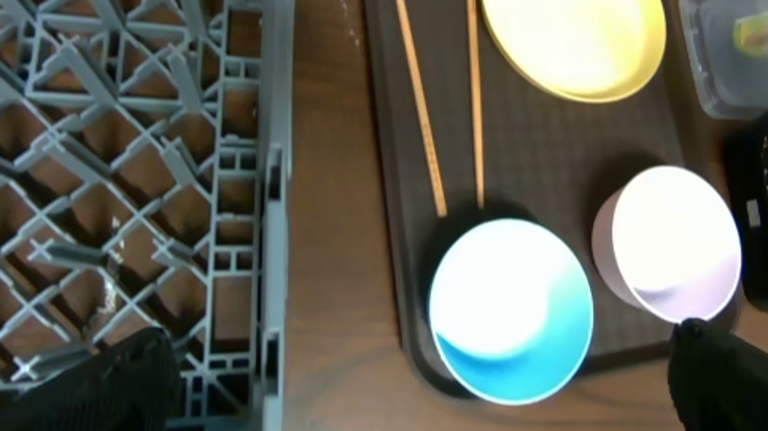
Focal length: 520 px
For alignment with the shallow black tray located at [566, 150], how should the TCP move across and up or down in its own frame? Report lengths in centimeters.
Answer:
Right by 12.9 cm and down by 10.6 cm.
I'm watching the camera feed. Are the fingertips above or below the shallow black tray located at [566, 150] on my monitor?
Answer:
Below.
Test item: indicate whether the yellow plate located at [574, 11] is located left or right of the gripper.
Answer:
Right.
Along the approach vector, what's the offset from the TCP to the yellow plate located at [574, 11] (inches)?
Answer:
Approximately 16.4 in.
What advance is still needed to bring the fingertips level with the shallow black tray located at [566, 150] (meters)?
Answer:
Approximately 0.330 m.
